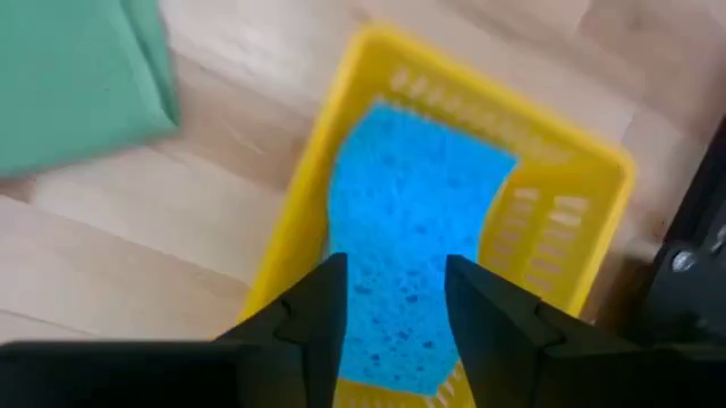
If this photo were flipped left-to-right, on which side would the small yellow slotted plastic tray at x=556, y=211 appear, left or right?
left
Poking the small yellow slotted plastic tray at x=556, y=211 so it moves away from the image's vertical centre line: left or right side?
left
